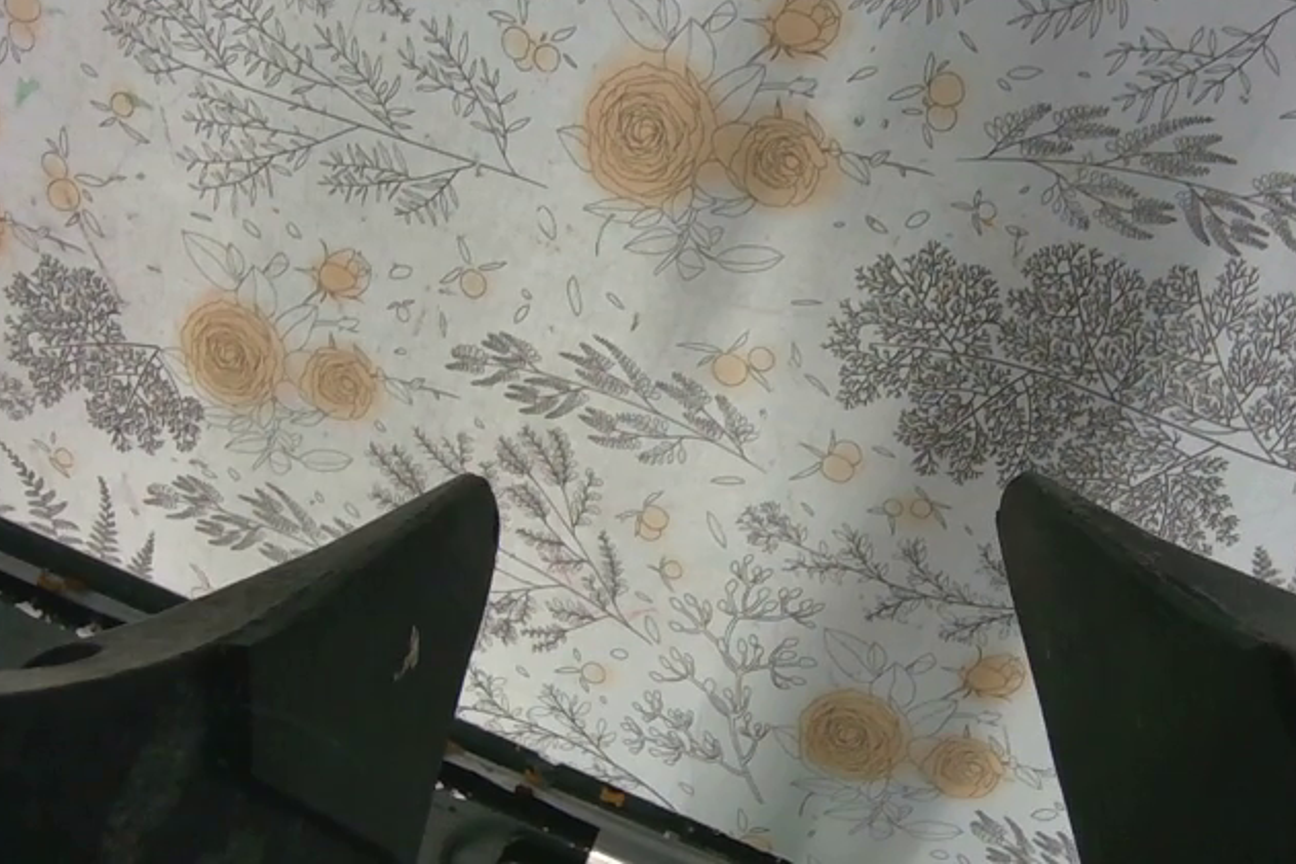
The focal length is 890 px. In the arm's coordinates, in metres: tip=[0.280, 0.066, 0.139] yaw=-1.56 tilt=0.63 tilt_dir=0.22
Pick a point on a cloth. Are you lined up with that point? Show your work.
Cloth: pixel (746, 208)
Going straight down, the gripper lands at: (819, 326)
Offset right in the image ≈ -0.023 m
Offset up in the image ≈ 0.037 m
Image right, in the arm's axes = (cos(yaw), sin(yaw)) = (cos(-1.56), sin(-1.56)) = (0.011, -1.000)
Image up, in the arm's axes = (-sin(yaw), cos(yaw)) = (1.000, 0.011)
Move = offset right * image right + offset up * image up = -0.023 * (0.011, -1.000) + 0.037 * (1.000, 0.011) = (0.037, 0.023) m
Target = tip + move = (0.280, 0.066) + (0.037, 0.023) = (0.317, 0.089) m
Distance to move = sqrt(0.037^2 + 0.023^2) = 0.044 m
Lined up (within 0.02 m)? 0.044 >= 0.02, so no
